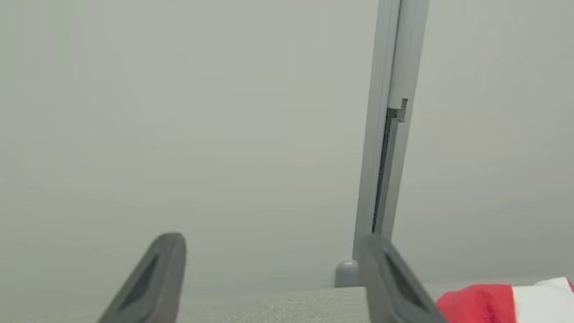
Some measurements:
Along the camera's viewing axis, the spot at pixel 328,156 is six hundred ninety-nine millimetres out.
The segment joining the spot at pixel 348,269 and the spot at pixel 207,74 has a length of three hundred eighty-two millimetres.
The distance from the camera to the spot at pixel 348,269 is seven hundred forty-eight millimetres.
The distance of the spot at pixel 513,45 from the spot at pixel 328,156 is about three hundred sixteen millimetres.
From where the picture was taken, the spot at pixel 207,74 is about six hundred forty-three millimetres away.
